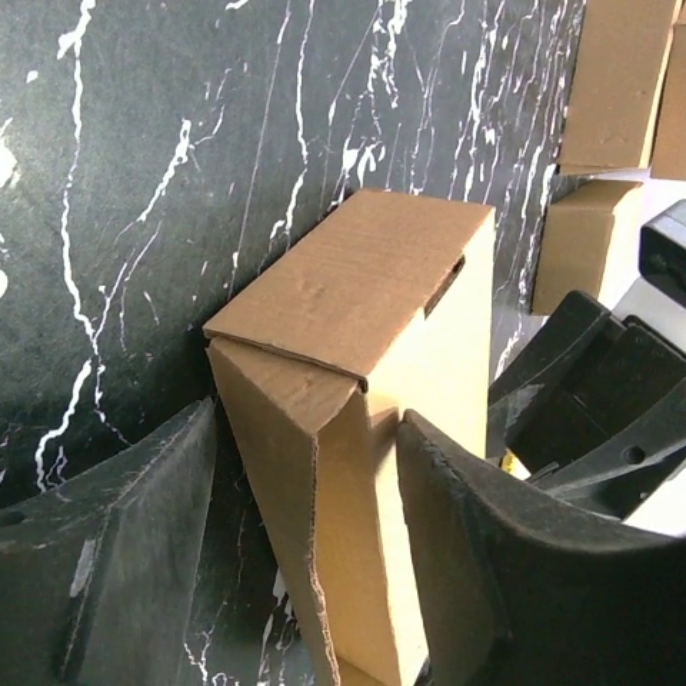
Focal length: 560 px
### Distance, please: fingertips to the paper box located at (626, 36). (in meters) Round it.
around 0.44 m

